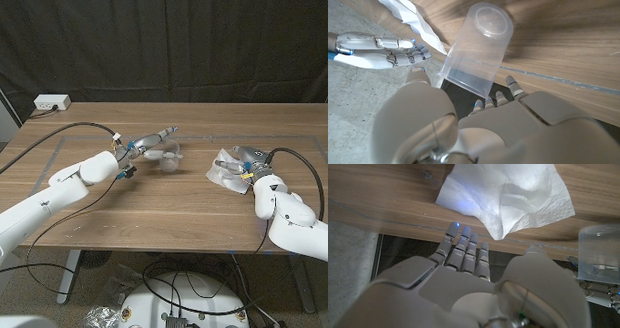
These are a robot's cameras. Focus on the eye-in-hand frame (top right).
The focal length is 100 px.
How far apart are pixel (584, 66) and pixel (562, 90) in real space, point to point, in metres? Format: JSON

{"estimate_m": 0.137}

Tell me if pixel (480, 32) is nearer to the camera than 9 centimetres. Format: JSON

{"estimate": false}

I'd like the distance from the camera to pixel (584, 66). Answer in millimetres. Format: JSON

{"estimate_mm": 139}

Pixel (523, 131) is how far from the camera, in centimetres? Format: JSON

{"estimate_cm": 5.6}

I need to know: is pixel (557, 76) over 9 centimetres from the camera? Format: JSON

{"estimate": true}

